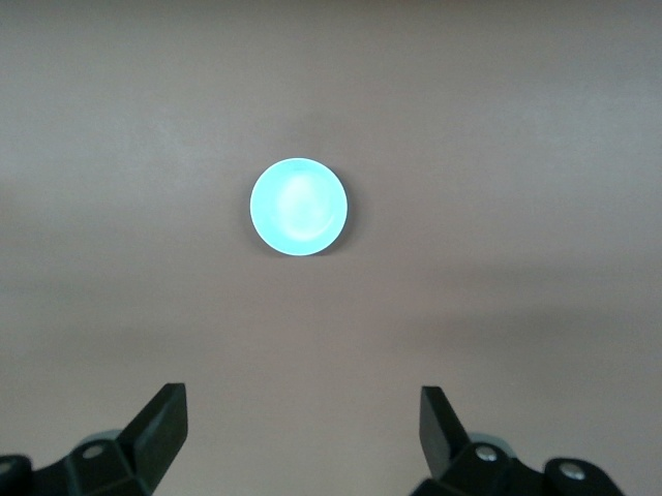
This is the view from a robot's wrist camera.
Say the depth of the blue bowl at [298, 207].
The camera is separated from the blue bowl at [298, 207] by 53.3cm.

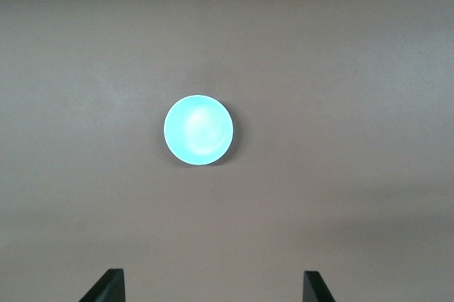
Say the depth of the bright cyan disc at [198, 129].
The camera is separated from the bright cyan disc at [198, 129] by 56.6cm.

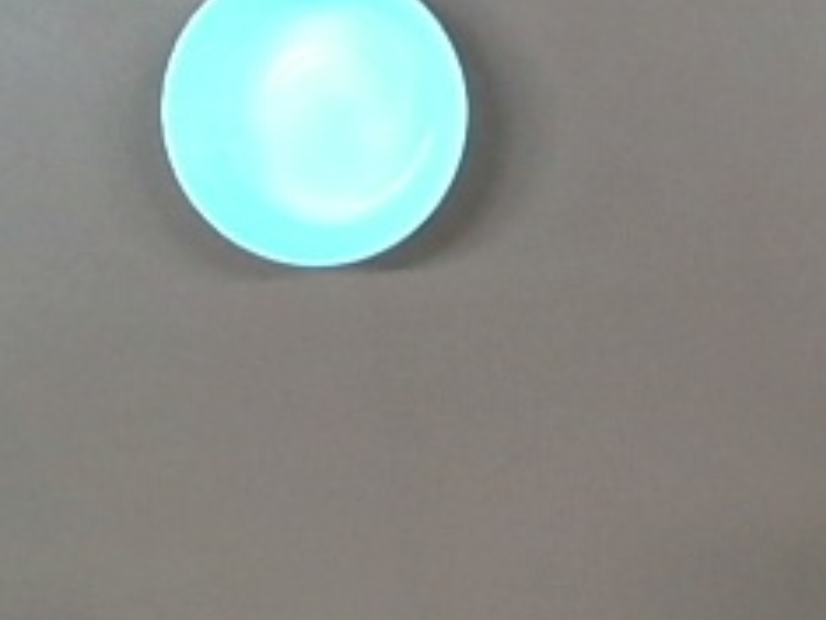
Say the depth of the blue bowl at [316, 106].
The camera is separated from the blue bowl at [316, 106] by 56.7cm.

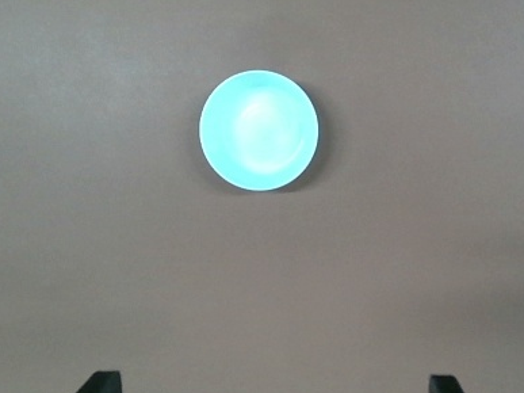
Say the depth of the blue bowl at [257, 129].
The camera is separated from the blue bowl at [257, 129] by 56.5cm.

